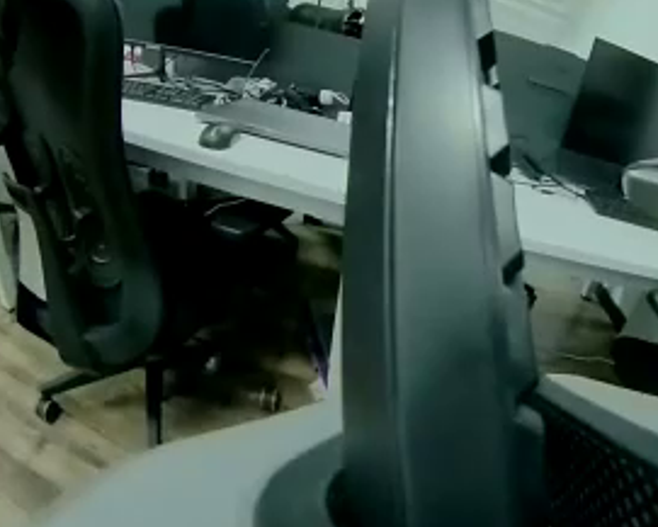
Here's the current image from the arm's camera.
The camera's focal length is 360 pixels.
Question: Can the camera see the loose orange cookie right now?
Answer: No.

